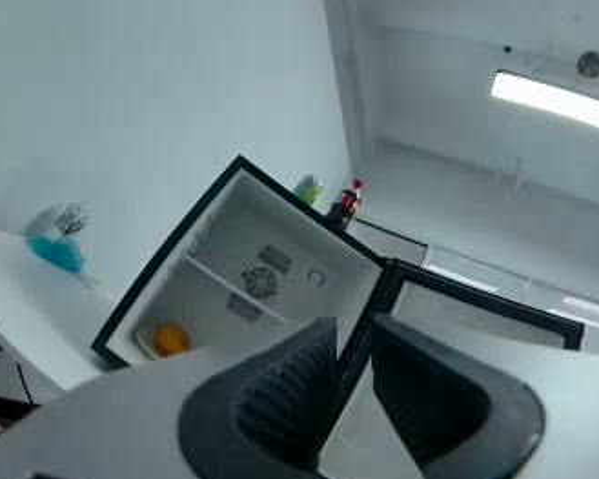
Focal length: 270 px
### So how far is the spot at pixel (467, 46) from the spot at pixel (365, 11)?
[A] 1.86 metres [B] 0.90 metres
B

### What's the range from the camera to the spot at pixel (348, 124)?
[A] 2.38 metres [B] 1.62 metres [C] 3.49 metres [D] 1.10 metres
A

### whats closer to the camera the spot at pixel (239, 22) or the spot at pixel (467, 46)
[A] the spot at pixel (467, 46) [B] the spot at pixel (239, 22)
B

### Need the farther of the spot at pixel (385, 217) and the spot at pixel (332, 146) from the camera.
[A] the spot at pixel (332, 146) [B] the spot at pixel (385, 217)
B

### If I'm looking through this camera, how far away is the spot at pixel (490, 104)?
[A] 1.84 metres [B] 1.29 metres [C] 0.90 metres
A

